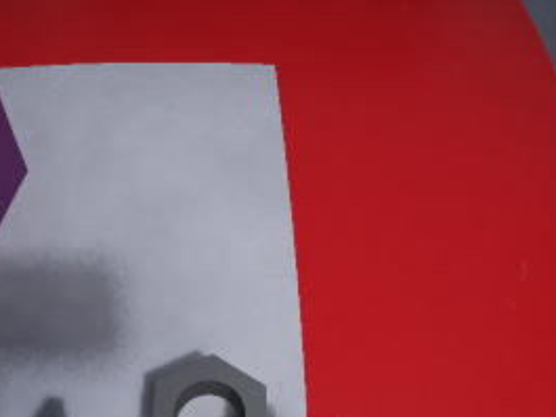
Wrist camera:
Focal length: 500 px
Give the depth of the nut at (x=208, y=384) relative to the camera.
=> around 17.0 centimetres
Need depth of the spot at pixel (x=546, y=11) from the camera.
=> around 190.3 centimetres
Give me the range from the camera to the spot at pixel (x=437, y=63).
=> around 33.6 centimetres
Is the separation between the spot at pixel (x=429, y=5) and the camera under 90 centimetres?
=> yep
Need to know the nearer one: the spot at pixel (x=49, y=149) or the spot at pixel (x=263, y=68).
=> the spot at pixel (x=49, y=149)
